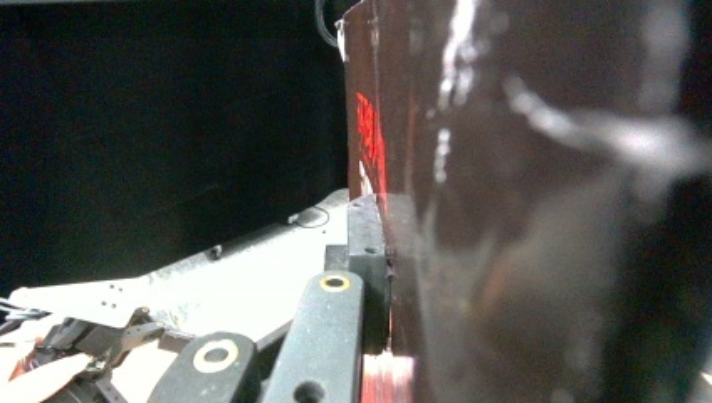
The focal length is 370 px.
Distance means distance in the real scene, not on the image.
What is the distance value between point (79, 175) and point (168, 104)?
1.092ft

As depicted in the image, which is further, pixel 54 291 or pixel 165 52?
pixel 165 52

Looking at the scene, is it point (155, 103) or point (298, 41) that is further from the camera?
point (298, 41)

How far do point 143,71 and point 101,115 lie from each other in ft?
0.573

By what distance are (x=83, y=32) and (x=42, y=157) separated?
35.8cm

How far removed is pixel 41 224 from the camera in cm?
106.7

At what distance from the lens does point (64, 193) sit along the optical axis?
1.076 m

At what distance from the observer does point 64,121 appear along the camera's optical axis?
3.287 ft

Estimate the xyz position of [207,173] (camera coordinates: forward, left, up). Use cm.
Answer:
(133.8, 54.1, 10.2)

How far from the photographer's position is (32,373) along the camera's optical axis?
0.262 metres

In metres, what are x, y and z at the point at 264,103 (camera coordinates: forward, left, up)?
(1.360, 0.336, 0.367)

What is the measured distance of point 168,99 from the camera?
114.6 centimetres

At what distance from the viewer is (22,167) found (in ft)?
3.235

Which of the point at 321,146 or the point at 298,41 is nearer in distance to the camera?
the point at 298,41

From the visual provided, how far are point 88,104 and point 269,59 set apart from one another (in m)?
0.578

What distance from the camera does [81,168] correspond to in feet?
3.529

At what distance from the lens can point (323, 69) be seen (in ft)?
4.772

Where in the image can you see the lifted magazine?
(521, 209)
